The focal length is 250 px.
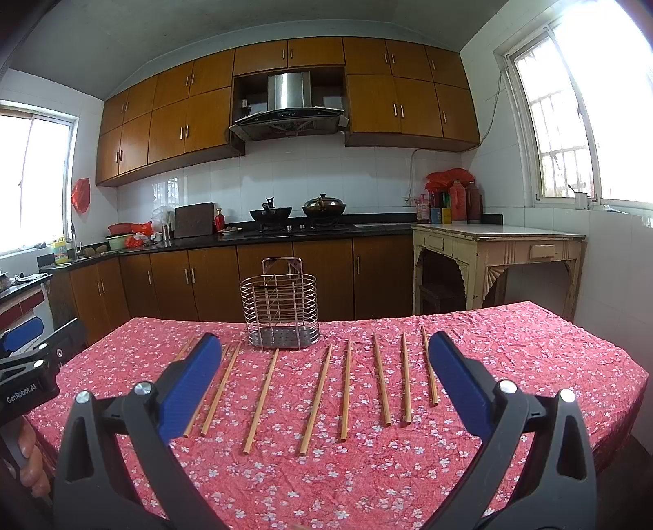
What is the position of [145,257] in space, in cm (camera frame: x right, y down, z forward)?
(-133.2, -6.1, 151.0)

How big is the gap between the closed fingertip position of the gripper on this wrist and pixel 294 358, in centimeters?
32.4

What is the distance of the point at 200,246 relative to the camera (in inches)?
59.34

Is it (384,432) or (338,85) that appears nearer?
(384,432)

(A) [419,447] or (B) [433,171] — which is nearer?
(A) [419,447]

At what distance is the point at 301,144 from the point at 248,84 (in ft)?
2.394

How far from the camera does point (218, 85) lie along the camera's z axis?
145.2 centimetres

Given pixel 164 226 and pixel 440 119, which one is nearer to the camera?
pixel 440 119

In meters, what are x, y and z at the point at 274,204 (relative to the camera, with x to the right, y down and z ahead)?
(-0.424, -0.504, 1.999)

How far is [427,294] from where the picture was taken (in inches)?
50.23

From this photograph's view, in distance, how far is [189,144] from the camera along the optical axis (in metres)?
1.545

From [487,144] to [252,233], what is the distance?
76.26 inches

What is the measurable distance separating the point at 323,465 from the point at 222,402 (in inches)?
6.88

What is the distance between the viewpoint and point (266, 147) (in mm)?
1910

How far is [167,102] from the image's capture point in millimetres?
1455

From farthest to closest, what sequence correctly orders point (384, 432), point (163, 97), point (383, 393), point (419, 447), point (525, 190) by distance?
point (163, 97), point (525, 190), point (383, 393), point (384, 432), point (419, 447)

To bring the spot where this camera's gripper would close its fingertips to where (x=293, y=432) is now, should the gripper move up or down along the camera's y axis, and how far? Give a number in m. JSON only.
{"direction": "down", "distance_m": 0.161}

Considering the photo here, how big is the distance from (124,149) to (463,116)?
9.538ft

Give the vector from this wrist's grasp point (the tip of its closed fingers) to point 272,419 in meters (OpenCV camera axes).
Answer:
(-0.069, 0.159, 0.143)

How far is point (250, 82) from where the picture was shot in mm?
1576

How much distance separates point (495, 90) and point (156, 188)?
9.967ft

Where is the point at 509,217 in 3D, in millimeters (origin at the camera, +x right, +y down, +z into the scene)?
(1293, -345, 1399)

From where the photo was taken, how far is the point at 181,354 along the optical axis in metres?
0.414

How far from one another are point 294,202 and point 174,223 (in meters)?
1.125

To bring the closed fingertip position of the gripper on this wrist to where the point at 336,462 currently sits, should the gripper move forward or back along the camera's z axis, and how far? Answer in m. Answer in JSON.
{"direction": "forward", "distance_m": 0.074}

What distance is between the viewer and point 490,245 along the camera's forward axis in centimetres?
74.5

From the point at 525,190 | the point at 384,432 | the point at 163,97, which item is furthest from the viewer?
the point at 163,97
